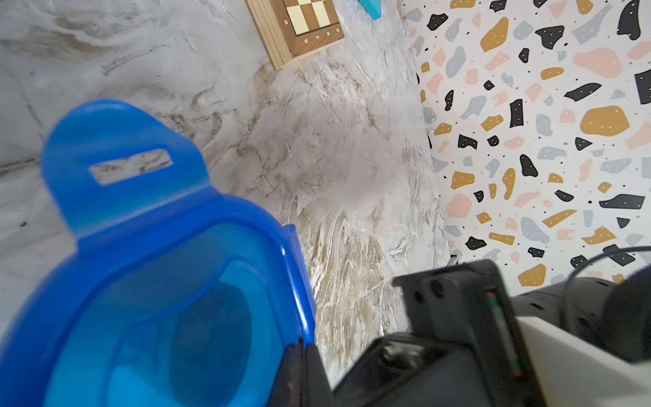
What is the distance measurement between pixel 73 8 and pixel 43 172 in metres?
0.10

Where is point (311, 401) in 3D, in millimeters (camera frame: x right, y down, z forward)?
(-4, 43, 70)

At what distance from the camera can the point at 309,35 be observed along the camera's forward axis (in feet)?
1.00

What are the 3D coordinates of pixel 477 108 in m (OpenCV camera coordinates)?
(0.337, -0.200, 0.680)

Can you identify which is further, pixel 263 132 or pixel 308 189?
pixel 308 189

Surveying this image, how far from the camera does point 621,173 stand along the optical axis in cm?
59.3

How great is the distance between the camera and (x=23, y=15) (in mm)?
144

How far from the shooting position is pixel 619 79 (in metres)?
0.56

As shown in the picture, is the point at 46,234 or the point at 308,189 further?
the point at 308,189

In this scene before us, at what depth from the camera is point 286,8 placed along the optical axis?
0.28 meters

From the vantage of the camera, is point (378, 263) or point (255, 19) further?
point (378, 263)

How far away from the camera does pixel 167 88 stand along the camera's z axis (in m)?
0.21

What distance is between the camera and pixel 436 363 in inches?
4.61

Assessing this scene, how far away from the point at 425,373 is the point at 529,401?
38 mm

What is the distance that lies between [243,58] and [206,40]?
38mm

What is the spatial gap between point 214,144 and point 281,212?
9.1 centimetres

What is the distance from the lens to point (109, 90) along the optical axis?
17.5 centimetres

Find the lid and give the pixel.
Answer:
[161,264]
